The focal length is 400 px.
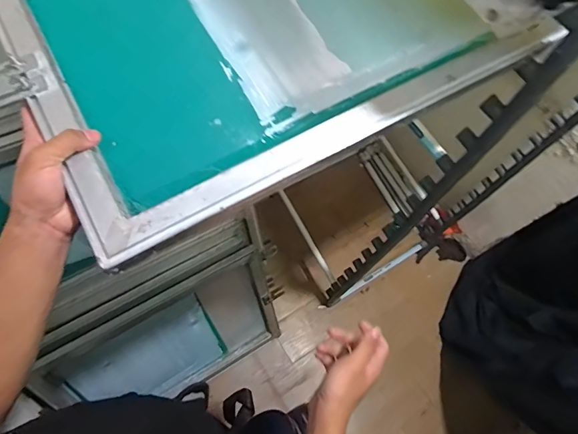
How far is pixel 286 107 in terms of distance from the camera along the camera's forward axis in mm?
450

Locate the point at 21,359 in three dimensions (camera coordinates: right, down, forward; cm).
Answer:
(-27.4, 14.6, 40.8)

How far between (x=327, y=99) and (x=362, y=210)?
50.90 inches

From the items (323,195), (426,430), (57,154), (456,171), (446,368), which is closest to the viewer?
(57,154)

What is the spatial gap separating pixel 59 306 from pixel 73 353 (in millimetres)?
126

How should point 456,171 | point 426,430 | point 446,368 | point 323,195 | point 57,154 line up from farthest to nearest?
point 323,195, point 446,368, point 426,430, point 456,171, point 57,154

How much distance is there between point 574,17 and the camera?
1.378 feet

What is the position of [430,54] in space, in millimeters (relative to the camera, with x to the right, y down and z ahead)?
(172, -197, 481)

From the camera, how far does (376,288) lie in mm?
1616

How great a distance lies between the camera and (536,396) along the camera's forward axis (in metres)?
1.19

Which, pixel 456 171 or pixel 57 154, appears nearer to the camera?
pixel 57 154

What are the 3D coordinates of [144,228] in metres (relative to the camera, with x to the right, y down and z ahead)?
(-0.135, 0.010, 0.373)

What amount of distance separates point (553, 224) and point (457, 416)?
0.78 m

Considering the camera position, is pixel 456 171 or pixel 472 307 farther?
pixel 472 307

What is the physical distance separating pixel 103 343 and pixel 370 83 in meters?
0.98

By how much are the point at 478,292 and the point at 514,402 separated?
45.8cm

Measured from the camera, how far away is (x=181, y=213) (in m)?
0.38

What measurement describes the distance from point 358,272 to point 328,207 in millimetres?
605

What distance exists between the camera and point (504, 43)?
466 millimetres

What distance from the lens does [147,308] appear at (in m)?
1.10

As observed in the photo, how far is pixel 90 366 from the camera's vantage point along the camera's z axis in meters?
1.08

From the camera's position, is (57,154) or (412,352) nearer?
(57,154)

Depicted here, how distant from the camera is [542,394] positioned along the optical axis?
3.854ft
